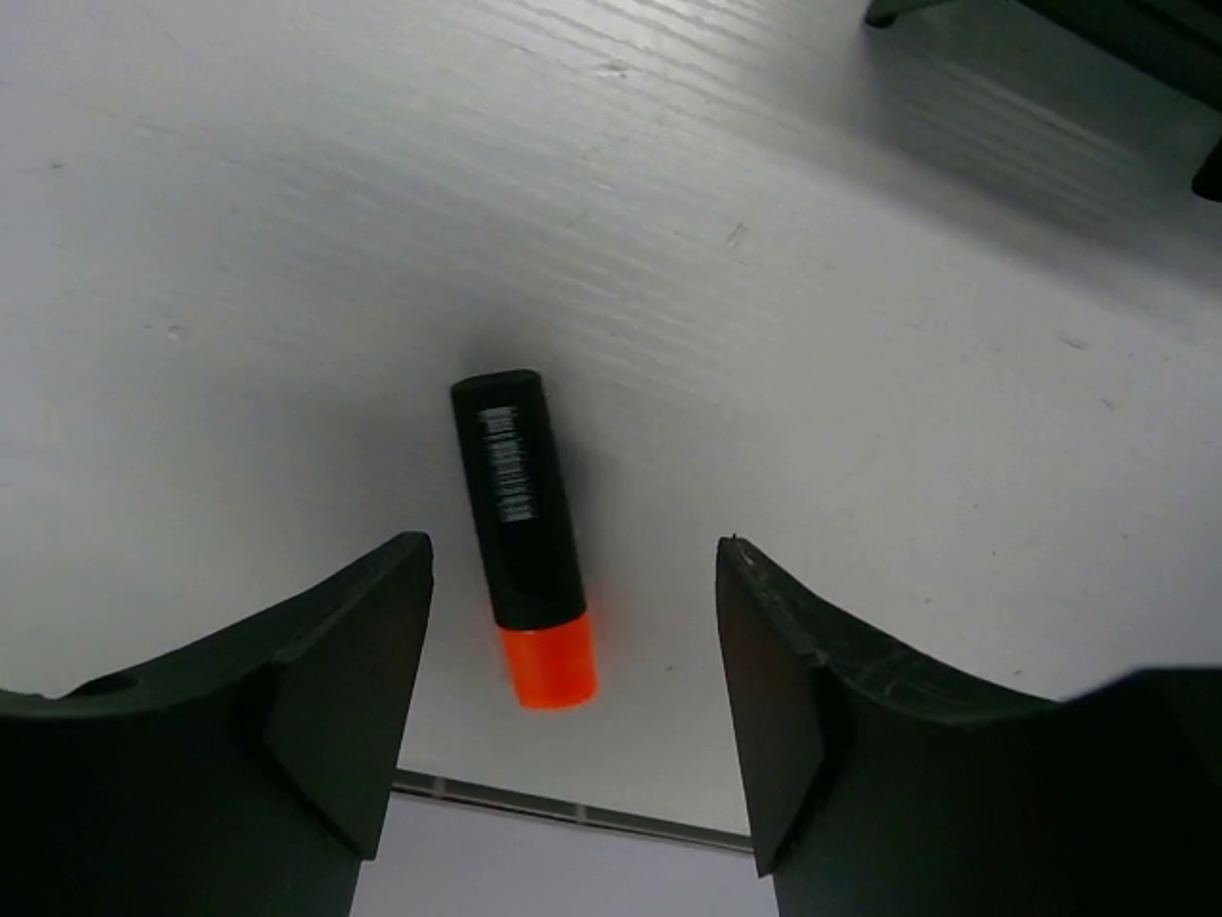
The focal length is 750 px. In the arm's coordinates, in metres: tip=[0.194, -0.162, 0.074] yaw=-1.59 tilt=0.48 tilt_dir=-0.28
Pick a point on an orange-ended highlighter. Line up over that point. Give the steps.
Orange-ended highlighter: pixel (516, 486)
Where the gripper would land: (551, 447)
Gap right in the picture: about -0.010 m
Gap up in the picture: about -0.009 m
Picture right, in the arm's axes = (cos(yaw), sin(yaw)) = (cos(-1.59), sin(-1.59)) = (-0.019, -1.000)
Picture up, in the arm's axes = (-sin(yaw), cos(yaw)) = (1.000, -0.019)
Move = gap right * picture right + gap up * picture up = -0.010 * (-0.019, -1.000) + (-0.009) * (1.000, -0.019) = (-0.009, 0.010) m
Target = tip + move = (0.194, -0.162) + (-0.009, 0.010) = (0.185, -0.152) m
Length of the move = sqrt((-0.009)^2 + 0.010^2) = 0.013 m
Lined up before moving (within 0.02 m)? 0.013 < 0.02, so yes
